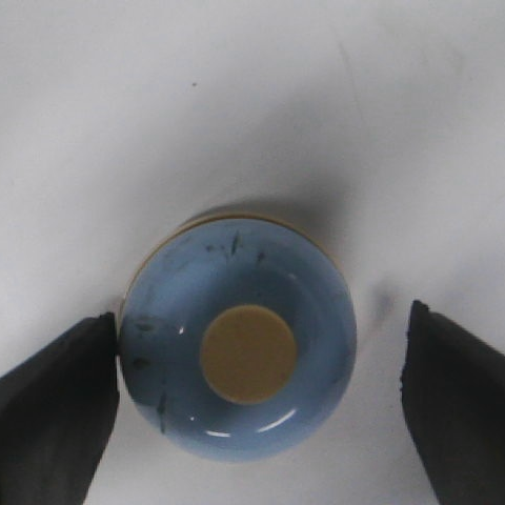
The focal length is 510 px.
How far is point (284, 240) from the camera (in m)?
0.127
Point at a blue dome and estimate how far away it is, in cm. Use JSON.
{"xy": [219, 265], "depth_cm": 12.0}
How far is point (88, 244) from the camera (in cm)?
15.0
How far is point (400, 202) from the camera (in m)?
0.157
